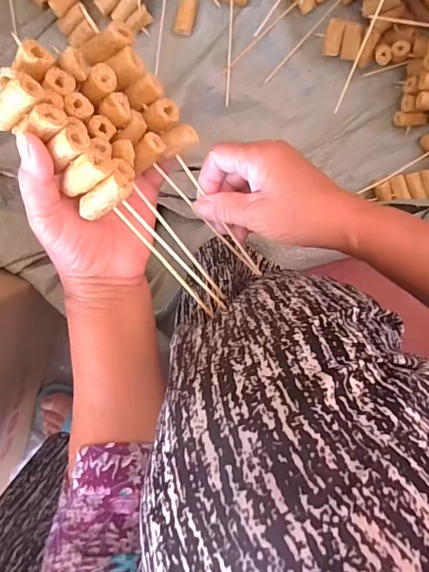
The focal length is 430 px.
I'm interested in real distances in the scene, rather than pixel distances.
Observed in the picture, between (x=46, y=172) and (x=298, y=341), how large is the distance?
0.618 ft

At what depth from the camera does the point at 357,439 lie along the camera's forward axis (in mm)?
144

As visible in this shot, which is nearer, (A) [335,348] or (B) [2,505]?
(A) [335,348]

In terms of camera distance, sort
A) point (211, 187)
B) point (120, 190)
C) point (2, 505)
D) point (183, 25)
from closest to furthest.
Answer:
1. point (120, 190)
2. point (211, 187)
3. point (2, 505)
4. point (183, 25)

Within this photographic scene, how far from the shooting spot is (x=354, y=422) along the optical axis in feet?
0.489

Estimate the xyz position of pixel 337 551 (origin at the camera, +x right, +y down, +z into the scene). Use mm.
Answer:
(35, 75, 125)

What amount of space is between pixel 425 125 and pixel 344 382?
49.2 cm

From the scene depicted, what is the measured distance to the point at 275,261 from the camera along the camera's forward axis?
0.465m

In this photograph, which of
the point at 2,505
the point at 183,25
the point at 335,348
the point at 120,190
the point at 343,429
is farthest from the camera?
the point at 183,25

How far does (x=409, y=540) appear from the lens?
13.1 centimetres

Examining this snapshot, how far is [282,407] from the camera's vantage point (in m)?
0.149

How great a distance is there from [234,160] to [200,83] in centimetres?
26.5

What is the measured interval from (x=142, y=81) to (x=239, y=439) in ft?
0.845

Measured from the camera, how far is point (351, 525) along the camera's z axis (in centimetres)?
12.8

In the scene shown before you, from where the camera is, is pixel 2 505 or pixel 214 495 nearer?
pixel 214 495

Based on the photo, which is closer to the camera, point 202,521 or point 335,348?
point 202,521

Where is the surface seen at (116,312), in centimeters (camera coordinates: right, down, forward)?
(-7.1, 1.9, 31.6)

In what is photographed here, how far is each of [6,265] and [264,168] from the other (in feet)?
0.982

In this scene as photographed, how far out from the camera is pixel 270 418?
147 mm

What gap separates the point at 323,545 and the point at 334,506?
11 millimetres

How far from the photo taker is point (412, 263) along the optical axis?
11.50 inches

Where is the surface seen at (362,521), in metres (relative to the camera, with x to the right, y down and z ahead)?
(0.043, 0.069, 0.129)

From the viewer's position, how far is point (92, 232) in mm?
301
